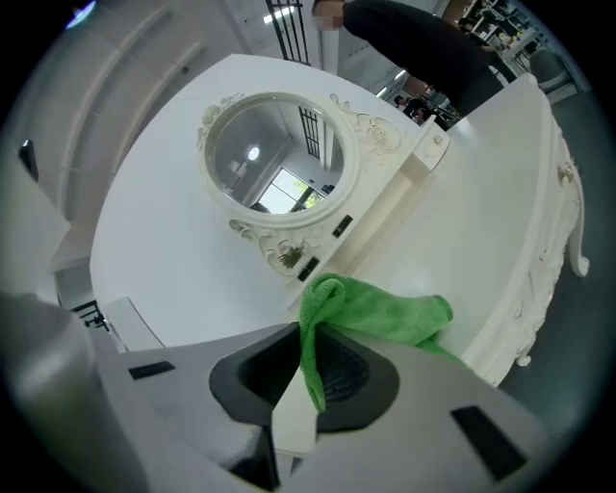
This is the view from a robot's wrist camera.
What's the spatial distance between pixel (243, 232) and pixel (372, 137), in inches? 21.5 in.
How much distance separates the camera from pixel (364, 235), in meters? 0.440 m.
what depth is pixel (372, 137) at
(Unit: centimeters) 39.0 cm.
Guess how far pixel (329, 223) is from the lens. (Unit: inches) 17.9 in.
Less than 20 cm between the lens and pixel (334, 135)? No.
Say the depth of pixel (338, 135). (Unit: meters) 0.417 m.
